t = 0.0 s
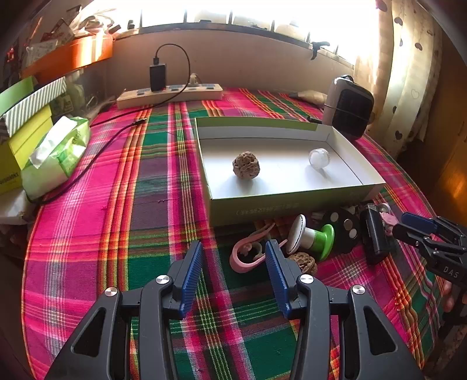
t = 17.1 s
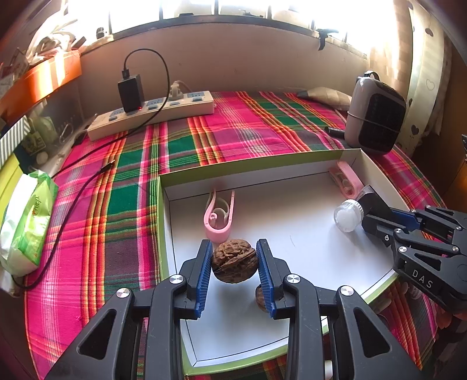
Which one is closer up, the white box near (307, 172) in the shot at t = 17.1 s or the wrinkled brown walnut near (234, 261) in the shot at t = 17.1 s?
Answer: The wrinkled brown walnut
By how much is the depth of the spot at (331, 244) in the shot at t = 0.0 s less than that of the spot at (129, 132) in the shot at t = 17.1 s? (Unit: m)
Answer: 0.147 meters
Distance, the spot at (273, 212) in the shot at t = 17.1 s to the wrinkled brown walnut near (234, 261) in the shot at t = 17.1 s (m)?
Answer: About 0.075 meters
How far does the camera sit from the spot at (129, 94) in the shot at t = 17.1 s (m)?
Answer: About 0.243 meters
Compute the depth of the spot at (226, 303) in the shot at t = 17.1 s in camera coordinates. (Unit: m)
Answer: About 0.113 meters
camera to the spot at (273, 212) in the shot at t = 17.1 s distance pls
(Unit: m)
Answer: About 0.164 meters
